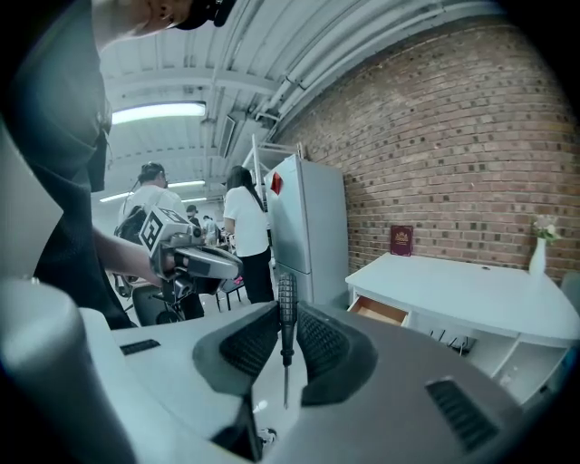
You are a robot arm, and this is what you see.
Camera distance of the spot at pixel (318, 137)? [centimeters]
Roughly 135.9 centimeters.
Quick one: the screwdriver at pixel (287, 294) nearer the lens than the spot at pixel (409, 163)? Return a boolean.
True
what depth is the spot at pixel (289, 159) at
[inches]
Roughly 35.2 inches.
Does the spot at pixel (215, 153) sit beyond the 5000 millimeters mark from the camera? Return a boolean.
False
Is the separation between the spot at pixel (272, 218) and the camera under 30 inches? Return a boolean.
False
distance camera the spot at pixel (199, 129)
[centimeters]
Roughly 184.8 centimeters.
